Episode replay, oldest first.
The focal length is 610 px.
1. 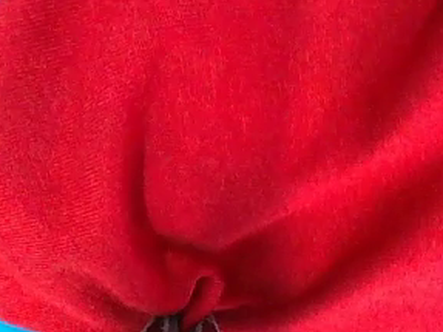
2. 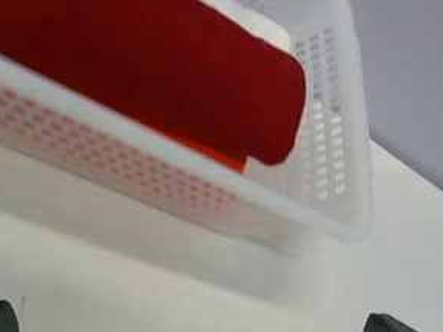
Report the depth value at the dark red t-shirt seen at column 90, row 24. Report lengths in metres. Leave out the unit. 0.335
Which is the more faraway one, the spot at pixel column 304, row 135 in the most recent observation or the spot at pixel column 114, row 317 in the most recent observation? spot at pixel column 304, row 135 in the most recent observation
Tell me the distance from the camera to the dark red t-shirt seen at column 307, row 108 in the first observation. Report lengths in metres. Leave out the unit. 0.125
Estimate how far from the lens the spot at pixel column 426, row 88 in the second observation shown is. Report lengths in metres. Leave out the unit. 0.623
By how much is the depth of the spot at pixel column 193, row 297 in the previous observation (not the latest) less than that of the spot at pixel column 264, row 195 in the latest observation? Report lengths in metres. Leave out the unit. 0.240
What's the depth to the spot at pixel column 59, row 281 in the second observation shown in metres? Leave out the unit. 0.360
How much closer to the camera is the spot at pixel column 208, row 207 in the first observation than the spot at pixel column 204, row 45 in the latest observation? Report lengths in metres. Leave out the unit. 0.250
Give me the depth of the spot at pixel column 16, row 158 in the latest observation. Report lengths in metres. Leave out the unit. 0.380
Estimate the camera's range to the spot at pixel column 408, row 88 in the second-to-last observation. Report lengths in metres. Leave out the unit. 0.125
